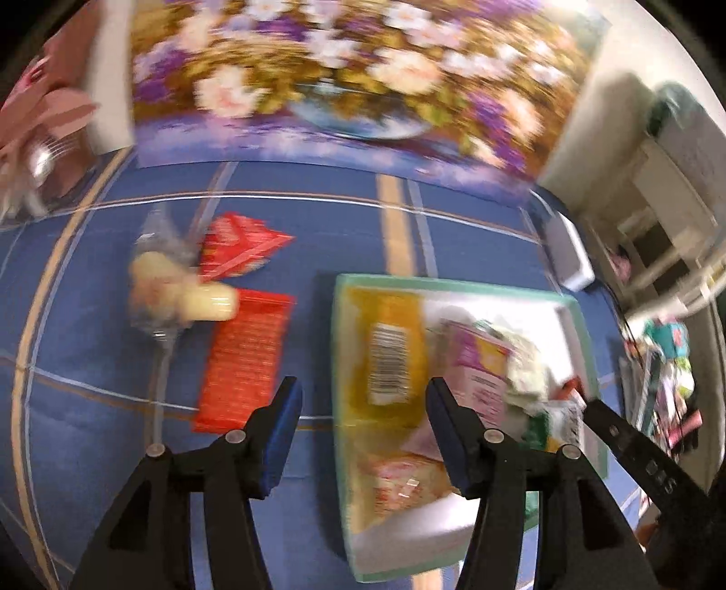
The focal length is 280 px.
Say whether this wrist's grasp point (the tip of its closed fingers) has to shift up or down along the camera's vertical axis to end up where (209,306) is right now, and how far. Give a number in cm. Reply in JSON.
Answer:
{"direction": "up", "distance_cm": 3.8}

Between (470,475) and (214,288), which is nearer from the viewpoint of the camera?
(470,475)

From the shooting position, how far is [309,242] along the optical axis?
256mm

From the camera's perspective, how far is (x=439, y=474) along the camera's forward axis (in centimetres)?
15.1

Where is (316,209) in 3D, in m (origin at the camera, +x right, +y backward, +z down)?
(-0.048, -0.277, -0.108)

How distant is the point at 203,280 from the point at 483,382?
0.652ft

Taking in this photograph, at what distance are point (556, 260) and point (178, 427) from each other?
0.481 metres

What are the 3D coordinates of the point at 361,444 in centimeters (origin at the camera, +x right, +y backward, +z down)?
(0.0, -16.5, 8.6)

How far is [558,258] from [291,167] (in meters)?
0.386

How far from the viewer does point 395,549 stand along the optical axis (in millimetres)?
152

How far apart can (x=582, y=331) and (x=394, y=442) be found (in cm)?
26.8

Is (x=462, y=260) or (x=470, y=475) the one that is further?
(x=462, y=260)

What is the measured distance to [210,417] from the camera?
164 millimetres

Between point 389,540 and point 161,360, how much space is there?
8.87 inches

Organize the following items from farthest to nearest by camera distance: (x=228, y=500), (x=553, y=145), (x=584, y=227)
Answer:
(x=584, y=227), (x=553, y=145), (x=228, y=500)

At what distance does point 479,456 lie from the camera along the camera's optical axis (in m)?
0.068

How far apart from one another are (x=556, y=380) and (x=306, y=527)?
28.1 cm

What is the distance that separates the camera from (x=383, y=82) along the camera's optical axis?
22.9 centimetres

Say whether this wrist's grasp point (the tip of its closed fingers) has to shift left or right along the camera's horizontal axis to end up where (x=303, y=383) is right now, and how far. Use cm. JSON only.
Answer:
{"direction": "left", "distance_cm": 4.3}

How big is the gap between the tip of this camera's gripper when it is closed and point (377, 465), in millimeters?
61

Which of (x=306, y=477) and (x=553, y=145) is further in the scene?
(x=553, y=145)

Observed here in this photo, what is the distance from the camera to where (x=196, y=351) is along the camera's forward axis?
19.0cm

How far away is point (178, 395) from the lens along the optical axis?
0.172 m

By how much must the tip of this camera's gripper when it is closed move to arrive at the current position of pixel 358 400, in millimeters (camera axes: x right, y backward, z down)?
(-2, -45, 23)

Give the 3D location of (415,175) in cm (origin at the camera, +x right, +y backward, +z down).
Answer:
(7.0, -33.1, -17.8)

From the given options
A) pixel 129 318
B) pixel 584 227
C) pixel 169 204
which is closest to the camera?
pixel 129 318

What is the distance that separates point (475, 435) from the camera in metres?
0.074
